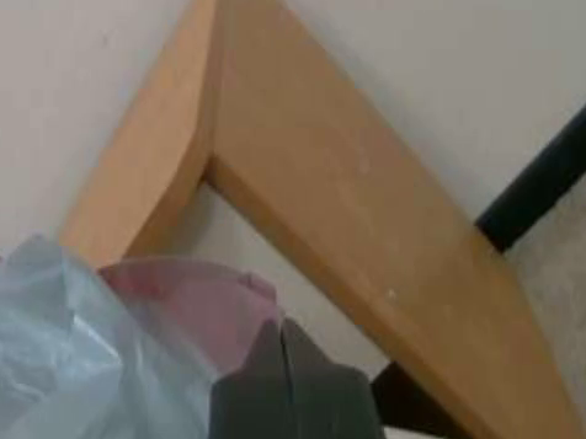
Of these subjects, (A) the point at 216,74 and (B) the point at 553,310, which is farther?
(B) the point at 553,310

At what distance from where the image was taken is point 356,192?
18.04 inches

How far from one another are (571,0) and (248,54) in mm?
419

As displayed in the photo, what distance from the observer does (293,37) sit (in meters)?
0.577

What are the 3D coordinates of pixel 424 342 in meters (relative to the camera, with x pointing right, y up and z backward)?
(0.084, -0.060, -0.395)

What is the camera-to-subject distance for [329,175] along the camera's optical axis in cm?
43.5

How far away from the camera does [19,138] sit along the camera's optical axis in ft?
2.252

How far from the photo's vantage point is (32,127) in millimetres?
682

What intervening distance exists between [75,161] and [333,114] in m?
0.342

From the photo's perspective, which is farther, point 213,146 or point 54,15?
point 54,15

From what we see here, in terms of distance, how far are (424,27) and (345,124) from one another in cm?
19.5

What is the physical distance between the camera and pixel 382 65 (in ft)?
2.284

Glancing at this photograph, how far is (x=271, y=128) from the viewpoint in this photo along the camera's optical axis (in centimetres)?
40.0

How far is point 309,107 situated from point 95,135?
31.6cm

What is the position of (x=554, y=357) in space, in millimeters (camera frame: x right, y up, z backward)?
(279, -112, -664)

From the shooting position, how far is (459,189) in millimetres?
771

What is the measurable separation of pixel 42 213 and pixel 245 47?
1.310 feet

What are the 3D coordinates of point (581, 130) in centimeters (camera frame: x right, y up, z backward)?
(33.7, 7.6, -74.9)

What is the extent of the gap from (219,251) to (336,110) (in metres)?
0.237

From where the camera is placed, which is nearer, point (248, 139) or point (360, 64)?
point (248, 139)

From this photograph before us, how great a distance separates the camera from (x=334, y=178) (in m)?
0.439
